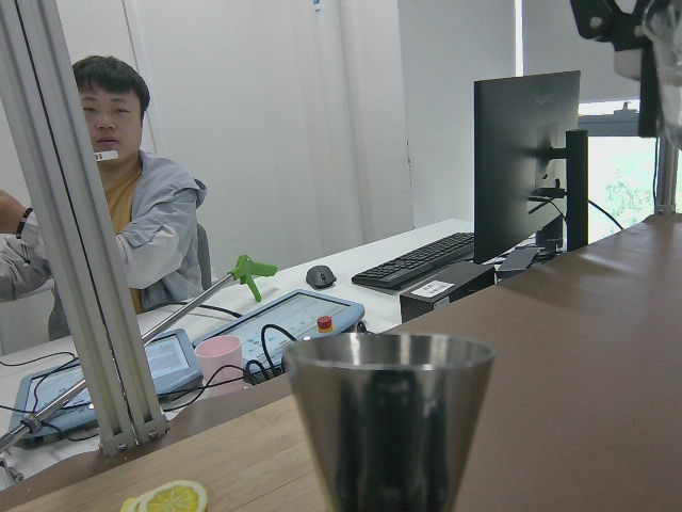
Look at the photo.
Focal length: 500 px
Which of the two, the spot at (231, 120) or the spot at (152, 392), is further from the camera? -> spot at (231, 120)
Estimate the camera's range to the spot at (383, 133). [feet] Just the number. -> 7.9
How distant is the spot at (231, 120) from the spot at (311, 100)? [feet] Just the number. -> 1.5
